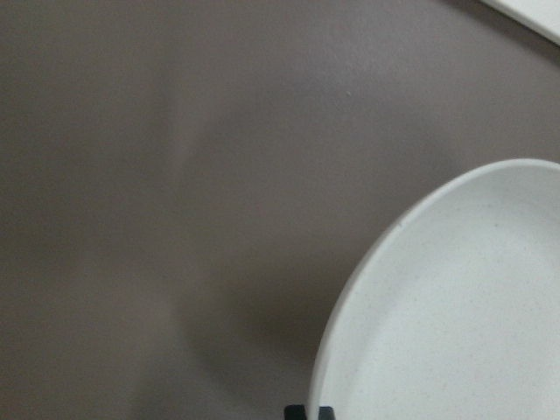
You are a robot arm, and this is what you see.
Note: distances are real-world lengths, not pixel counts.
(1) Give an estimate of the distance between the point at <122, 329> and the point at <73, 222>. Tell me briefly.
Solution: Around 59 mm.
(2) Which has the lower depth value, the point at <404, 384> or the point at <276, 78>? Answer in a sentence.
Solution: It looks like the point at <404, 384> is nearer.
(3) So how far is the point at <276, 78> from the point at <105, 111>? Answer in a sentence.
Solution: It comes to 95 mm.
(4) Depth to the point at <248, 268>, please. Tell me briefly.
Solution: Close to 227 mm.
